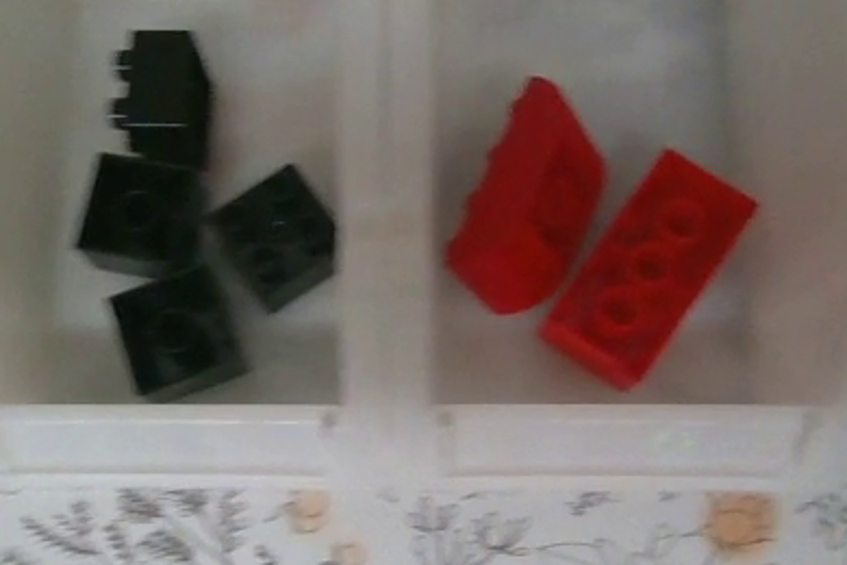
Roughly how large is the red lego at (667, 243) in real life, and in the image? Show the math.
True span ~ 6.6 cm
Edges: (584, 364), (714, 176)
Span in the image = sqrt((714 - 584)**2 + (364 - 176)**2) = 229 px
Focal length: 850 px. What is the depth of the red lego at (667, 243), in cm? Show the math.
Depth = focal length * true span / span in the image = 850 * 6.6 / 229 = 24.5 cm
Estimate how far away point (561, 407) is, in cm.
21.6
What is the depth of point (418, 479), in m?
0.226
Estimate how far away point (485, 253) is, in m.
0.232
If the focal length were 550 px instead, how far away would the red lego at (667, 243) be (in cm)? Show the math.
Depth = focal length * true span / span in the image = 550 * 6.6 / 229 = 15.9 cm
